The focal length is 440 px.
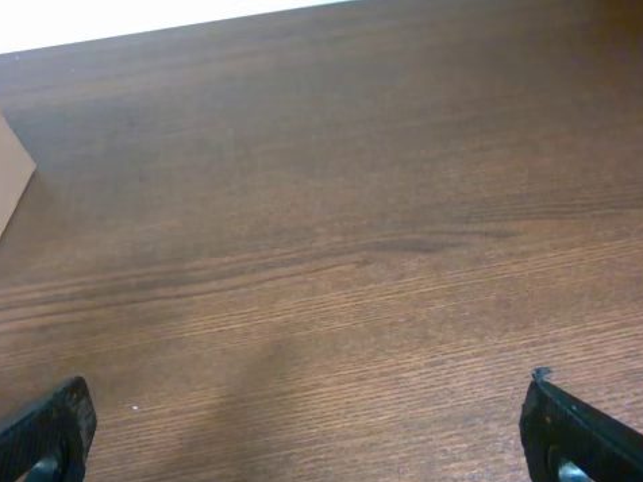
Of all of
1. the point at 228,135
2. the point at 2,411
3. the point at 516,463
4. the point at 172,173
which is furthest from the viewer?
the point at 228,135

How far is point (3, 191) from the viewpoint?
12.17 inches

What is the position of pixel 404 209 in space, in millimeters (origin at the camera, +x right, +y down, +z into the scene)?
(57, -22, 306)

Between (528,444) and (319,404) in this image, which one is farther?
(319,404)

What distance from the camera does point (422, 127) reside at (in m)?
0.368

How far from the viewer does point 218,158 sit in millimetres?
353

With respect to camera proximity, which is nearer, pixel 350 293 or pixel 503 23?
pixel 350 293

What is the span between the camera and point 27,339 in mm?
248

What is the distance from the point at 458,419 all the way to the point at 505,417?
22 millimetres

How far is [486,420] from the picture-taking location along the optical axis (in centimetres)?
21.0

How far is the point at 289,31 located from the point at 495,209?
1.121ft

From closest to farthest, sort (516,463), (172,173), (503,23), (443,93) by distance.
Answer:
1. (516,463)
2. (172,173)
3. (443,93)
4. (503,23)

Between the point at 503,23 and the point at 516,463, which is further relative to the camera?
the point at 503,23

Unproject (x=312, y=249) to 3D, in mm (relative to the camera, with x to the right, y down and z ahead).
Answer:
(-6, 5, 285)

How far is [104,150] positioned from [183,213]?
0.119 metres

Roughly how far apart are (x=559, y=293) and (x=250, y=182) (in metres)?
0.219

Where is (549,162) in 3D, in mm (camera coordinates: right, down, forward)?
(170, -59, 332)

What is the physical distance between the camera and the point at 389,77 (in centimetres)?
42.6

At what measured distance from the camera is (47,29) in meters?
0.510

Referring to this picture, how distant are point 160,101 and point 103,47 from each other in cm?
16.6

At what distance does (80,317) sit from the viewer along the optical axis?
0.258m

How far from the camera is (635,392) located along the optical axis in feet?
0.707

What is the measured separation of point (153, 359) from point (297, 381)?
81 mm
